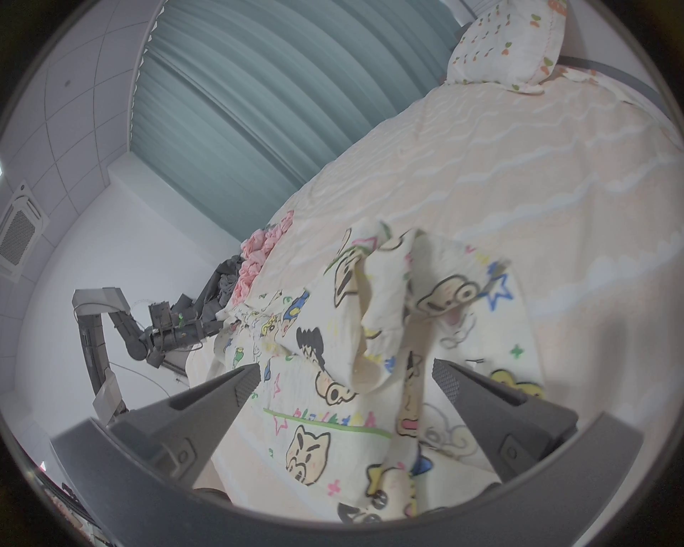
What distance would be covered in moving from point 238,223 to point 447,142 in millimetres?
2571

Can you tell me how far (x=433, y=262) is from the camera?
0.099 m

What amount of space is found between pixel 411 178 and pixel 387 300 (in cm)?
24.1

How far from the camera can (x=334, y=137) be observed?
1.194m

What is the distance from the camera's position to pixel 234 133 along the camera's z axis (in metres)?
1.248

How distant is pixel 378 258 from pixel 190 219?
3030 mm

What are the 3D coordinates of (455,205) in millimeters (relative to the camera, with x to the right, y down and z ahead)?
(115, -69, 162)

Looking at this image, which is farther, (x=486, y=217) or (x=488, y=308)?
(x=486, y=217)

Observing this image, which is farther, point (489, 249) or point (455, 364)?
point (489, 249)

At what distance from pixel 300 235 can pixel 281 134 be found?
1.326 m

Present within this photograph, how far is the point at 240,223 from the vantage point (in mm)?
2209

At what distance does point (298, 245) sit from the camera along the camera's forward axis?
1.465 feet

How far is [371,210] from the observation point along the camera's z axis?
0.280 meters

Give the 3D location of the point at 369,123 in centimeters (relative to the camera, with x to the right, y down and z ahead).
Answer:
(19.5, -105.2, 105.6)

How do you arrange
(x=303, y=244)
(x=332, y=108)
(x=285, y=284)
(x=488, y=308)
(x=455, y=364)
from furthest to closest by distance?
(x=332, y=108)
(x=303, y=244)
(x=285, y=284)
(x=488, y=308)
(x=455, y=364)

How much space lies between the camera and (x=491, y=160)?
0.153 m

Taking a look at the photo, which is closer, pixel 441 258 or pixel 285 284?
pixel 441 258

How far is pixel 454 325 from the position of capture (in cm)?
10.9

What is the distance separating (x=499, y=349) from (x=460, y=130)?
0.346 m

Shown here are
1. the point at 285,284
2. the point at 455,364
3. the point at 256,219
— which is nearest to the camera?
the point at 455,364

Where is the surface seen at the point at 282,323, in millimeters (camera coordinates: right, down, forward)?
(-71, 59, 211)

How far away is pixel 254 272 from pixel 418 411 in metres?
0.642

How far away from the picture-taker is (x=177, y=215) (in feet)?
6.461
